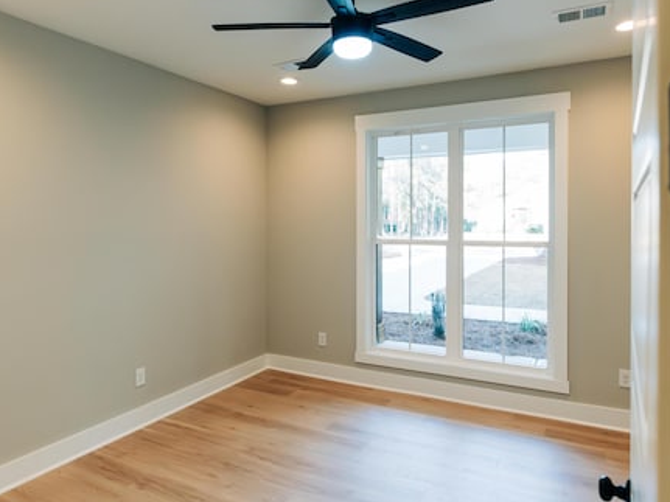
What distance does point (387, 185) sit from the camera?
4.20 meters

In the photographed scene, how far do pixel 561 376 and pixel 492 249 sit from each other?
1.06 metres

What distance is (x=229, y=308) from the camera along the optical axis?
164 inches

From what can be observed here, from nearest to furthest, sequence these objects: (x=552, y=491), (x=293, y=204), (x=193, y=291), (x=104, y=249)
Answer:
(x=552, y=491) < (x=104, y=249) < (x=193, y=291) < (x=293, y=204)

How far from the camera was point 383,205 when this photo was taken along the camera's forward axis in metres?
4.24

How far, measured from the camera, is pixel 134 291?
129 inches

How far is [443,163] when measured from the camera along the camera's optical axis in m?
3.92

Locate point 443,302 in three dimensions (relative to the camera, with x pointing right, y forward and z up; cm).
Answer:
(92, 398, -43)

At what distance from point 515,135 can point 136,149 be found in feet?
9.28

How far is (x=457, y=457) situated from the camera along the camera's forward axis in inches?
113

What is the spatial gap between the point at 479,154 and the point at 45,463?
11.9ft

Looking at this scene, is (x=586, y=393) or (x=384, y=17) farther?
(x=586, y=393)

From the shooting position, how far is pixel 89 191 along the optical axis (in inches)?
116

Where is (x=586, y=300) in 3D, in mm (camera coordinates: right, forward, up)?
(1803, 3360, -352)

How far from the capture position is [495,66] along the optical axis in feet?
11.1

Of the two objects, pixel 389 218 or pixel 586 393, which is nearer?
pixel 586 393

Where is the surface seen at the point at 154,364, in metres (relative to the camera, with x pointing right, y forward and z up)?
(-1.32, 3.44, -0.83)

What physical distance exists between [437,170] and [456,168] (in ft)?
0.60

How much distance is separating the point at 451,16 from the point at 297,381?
3.16 meters

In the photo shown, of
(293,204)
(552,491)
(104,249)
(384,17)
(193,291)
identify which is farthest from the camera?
(293,204)

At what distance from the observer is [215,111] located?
12.9ft

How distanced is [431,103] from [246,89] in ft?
5.13

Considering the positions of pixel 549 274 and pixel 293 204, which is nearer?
pixel 549 274
